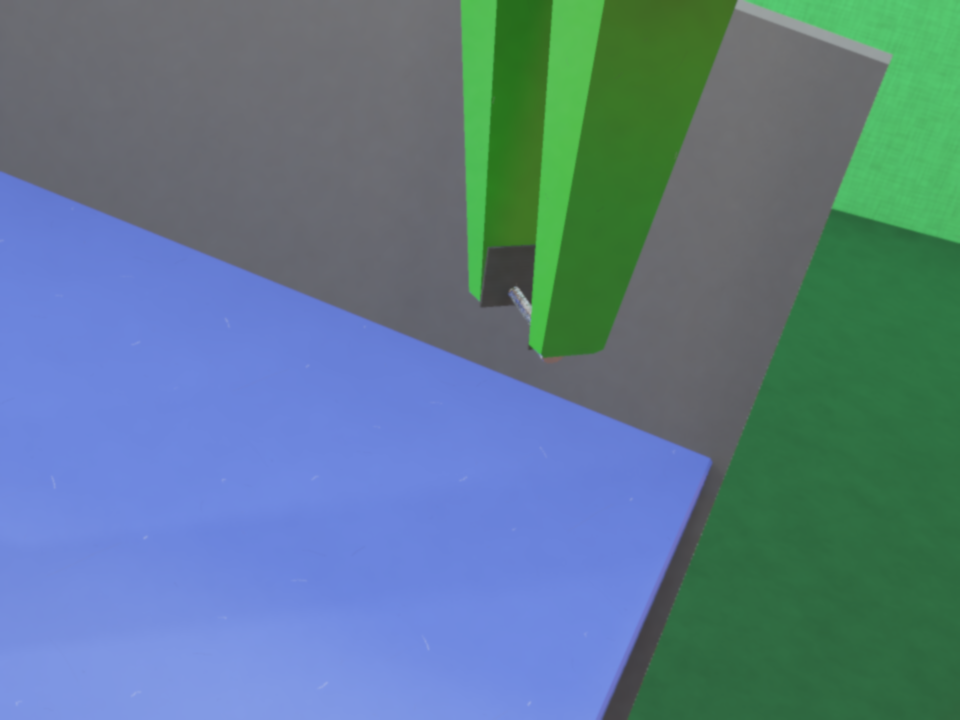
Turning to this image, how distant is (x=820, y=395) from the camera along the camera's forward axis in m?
3.202

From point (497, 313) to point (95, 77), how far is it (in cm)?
29.5

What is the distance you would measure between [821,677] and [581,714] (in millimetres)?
1681

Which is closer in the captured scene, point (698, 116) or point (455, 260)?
point (698, 116)

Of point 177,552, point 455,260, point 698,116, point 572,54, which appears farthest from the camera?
point 455,260

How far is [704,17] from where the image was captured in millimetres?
381

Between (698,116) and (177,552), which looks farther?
(698,116)

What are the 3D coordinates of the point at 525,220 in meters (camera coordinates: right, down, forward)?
(0.011, -0.033, 0.439)

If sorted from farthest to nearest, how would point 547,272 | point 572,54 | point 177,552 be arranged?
point 177,552
point 547,272
point 572,54

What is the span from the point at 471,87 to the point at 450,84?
26.07 inches

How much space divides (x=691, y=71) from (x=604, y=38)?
2.5 centimetres

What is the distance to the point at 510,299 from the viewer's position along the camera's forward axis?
0.446 meters

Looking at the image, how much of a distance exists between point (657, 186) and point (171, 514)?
58.6 centimetres

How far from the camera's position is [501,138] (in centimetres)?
42.6

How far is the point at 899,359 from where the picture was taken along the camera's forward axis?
11.179 feet

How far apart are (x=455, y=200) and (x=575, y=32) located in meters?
0.734

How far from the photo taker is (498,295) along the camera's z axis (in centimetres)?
44.3

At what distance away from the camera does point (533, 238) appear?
0.442m

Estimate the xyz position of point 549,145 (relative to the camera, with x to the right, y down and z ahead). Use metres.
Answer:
(0.015, -0.047, 0.398)

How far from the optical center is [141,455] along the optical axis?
979 mm

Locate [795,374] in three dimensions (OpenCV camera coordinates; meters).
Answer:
(0.559, 0.026, 3.246)

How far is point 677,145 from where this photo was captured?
1.307 ft

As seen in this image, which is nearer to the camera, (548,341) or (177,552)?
(548,341)
